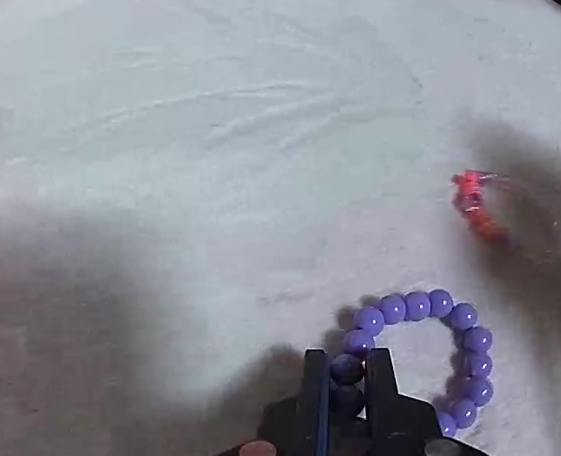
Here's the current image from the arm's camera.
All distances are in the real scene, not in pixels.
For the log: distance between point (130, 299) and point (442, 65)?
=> 23.3 centimetres.
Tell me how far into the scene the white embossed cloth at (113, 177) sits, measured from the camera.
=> 17.6 centimetres.
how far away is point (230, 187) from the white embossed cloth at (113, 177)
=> 4.8 centimetres.
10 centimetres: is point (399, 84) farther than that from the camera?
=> Yes.
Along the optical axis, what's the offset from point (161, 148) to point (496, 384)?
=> -5.2 centimetres.
